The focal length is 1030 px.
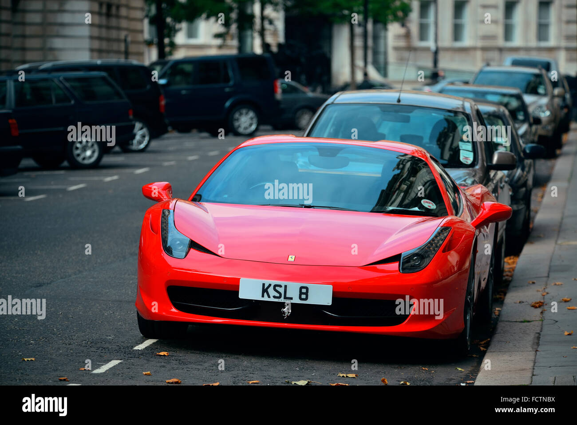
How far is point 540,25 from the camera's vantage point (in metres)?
63.7

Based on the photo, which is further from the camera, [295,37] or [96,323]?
[295,37]

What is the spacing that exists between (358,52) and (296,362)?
53222 millimetres

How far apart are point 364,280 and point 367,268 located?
7 cm

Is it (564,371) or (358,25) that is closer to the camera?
(564,371)

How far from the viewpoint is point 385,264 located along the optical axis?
18.6ft

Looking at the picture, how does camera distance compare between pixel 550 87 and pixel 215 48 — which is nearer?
pixel 550 87

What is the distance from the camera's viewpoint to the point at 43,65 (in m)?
24.1

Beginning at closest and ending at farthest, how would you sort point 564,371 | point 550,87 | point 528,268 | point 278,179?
point 564,371 → point 278,179 → point 528,268 → point 550,87

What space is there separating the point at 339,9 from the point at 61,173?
27.5 meters

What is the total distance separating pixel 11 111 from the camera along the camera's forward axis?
1567 centimetres

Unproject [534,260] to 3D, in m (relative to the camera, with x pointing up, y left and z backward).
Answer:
(-0.46, -2.36, -9.88)

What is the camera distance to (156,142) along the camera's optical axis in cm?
2709

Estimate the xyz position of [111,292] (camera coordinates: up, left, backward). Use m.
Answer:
(-0.62, 1.36, -7.91)

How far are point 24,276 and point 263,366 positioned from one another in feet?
11.5

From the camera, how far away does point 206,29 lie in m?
53.7

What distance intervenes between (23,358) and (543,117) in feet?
58.7

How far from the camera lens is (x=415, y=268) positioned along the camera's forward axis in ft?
18.7

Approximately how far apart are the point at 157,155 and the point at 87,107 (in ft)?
11.0

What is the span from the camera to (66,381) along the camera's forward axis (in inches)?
206

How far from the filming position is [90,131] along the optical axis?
63.8 feet

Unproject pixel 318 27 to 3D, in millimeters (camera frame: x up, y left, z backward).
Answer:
(10418, -1690, -57906)

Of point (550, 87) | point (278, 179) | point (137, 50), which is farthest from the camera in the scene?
point (137, 50)
